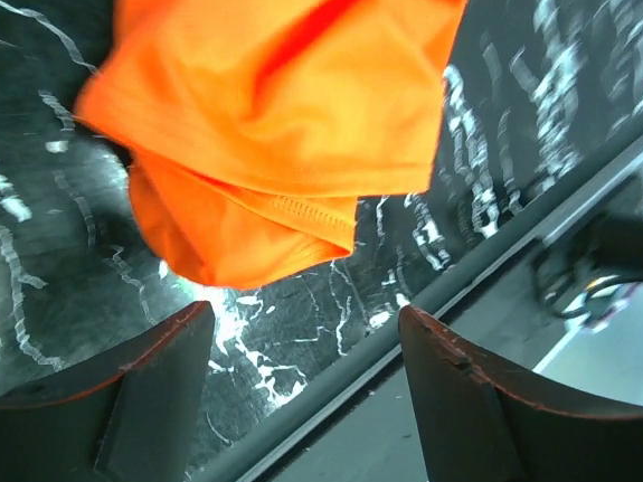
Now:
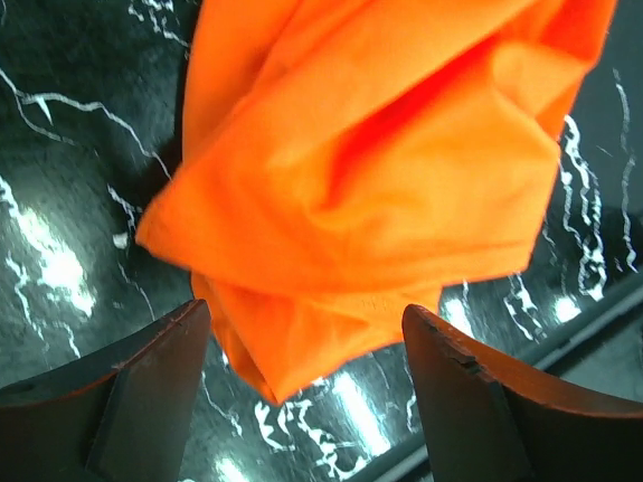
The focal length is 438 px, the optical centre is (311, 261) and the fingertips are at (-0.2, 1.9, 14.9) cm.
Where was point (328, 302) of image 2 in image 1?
[257, 205]
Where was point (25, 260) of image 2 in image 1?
out of view
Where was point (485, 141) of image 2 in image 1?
[383, 64]
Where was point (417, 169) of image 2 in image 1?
[327, 85]
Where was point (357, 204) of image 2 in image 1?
[277, 112]
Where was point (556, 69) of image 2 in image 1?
[432, 8]
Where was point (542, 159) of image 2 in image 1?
[429, 87]
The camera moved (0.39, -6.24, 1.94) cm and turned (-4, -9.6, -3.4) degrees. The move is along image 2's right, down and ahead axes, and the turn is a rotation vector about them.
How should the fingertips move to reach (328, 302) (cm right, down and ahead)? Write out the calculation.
In image 1: (257, 205)
Lens distortion: small
With the camera's turn undone = (257, 205) rotated by (4, 9.6, 3.4) degrees = (335, 173)
Shift in y = 173 - 302 = -129 px
Pixels from centre = 173 - 261 = -88 px
Depth = (focal length * move down - pixels from centre * move ahead) / shift = (438 * (-6.24) - (-88) * 1.94) / (-129) = (-2733.12 - (-170.72)) / (-129) = -2562.4 / (-129) = 19.9 cm
Right of the camera = (x - centre x) * depth / focal length = (328 - 311) * 19.9 / 438 = 0.8 cm
Down from the camera = (y - centre y) * depth / focal length = (302 - 261) * 19.9 / 438 = 1.9 cm
Offset = (right, down, depth) - fingertips = (0.8, 1.9, 19.9) - (-0.2, 1.9, 14.9) = (1.0, 0.0, 5.0) cm
Between the fingers? no
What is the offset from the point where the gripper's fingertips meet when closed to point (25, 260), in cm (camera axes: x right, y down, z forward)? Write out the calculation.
In image 1: out of view, so can't triangulate
Depth by eye: about 17.5 cm
Right of the camera: about -11.6 cm
Down from the camera: about -0.1 cm
Offset = (right, down, depth) - fingertips = (-11.6, -0.1, 17.5) - (-0.2, 1.9, 14.9) = (-11.4, -2.0, 2.6) cm
Between the fingers? no
